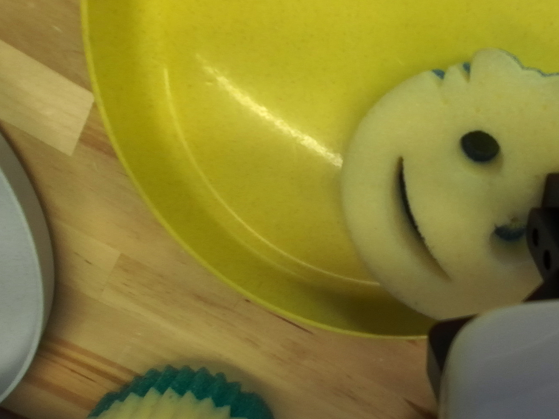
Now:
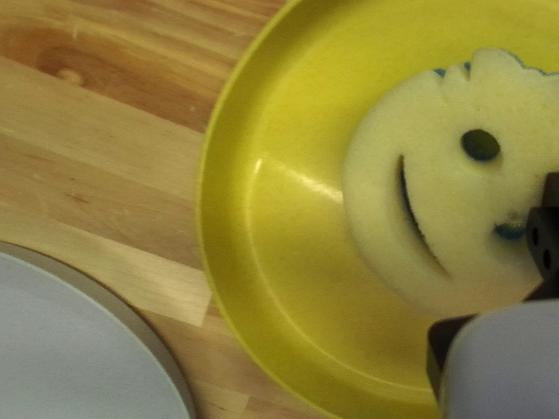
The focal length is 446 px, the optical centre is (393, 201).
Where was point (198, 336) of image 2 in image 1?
[67, 169]
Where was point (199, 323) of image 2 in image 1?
[70, 152]
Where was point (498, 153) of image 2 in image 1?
moved
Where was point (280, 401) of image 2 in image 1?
[155, 265]
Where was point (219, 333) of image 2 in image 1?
[92, 169]
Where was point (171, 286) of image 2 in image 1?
[41, 99]
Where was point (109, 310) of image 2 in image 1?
out of view
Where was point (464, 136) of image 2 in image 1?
moved
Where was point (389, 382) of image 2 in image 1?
[278, 262]
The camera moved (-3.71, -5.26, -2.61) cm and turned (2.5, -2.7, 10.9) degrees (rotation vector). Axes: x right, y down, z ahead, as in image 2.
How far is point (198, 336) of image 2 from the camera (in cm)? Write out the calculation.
Match in image 1: (67, 169)
Lens distortion: small
With the camera's turn undone = (67, 169) rotated by (-2.5, 2.7, -10.9) degrees = (100, 247)
Parallax in x = 100 - 198 = -98 px
Pixels from centre = 100 - 393 = -293 px
Depth = (focal length · move right - pixels from centre · move ahead) / parallax = (446 · (-3.71) - (-293) · (-2.61)) / (-98) = (-1654.66 - 764.73) / (-98) = -2419.39 / (-98) = 24.7 cm
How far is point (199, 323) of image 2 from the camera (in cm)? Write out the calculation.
Match in image 1: (70, 152)
Lens distortion: small
With the camera's turn undone = (70, 152) rotated by (-2.5, 2.7, -10.9) degrees = (100, 231)
Parallax in x = 100 - 199 = -99 px
Pixels from centre = 100 - 393 = -293 px
Depth = (focal length · move right - pixels from centre · move ahead) / parallax = (446 · (-3.71) - (-293) · (-2.61)) / (-99) = (-1654.66 - 764.73) / (-99) = -2419.39 / (-99) = 24.4 cm
